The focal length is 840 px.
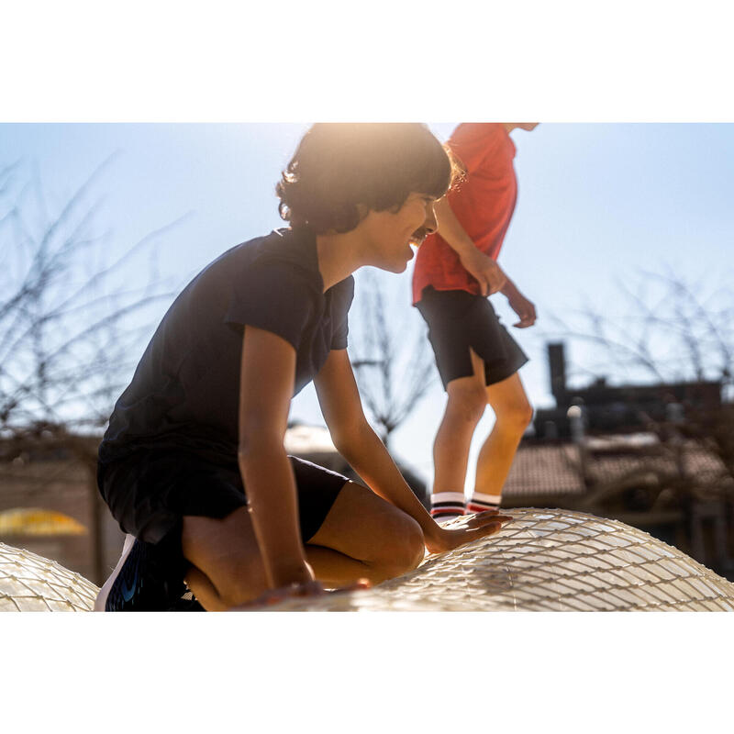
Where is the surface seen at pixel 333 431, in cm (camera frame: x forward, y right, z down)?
(136, -5, 10)

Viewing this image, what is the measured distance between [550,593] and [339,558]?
1.06 ft

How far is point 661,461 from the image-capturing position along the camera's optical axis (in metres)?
6.59

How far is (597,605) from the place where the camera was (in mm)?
1125

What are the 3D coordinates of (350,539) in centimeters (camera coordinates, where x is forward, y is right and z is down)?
(124, -2, 25)

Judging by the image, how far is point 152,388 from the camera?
115cm

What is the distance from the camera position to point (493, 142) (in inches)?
86.4

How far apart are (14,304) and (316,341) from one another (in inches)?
118

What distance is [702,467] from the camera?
6.14 meters

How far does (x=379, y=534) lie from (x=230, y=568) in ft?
1.05

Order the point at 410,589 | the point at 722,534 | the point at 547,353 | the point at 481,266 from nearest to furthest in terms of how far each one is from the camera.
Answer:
the point at 410,589 < the point at 481,266 < the point at 547,353 < the point at 722,534

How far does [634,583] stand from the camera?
126cm

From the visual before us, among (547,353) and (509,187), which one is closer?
(509,187)

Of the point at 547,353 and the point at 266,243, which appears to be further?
the point at 547,353

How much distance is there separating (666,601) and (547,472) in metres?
7.92

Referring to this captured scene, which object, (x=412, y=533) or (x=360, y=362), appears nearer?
(x=412, y=533)

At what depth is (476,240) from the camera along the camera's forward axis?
7.16ft

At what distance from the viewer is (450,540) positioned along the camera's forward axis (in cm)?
140

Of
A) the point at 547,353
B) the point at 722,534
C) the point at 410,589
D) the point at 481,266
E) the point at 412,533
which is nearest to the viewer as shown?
the point at 410,589

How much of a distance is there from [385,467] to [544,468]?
8002mm

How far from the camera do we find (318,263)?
1.08 metres

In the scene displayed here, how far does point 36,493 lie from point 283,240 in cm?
414

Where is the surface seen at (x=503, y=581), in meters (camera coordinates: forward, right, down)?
(1.14, 0.18, 0.29)
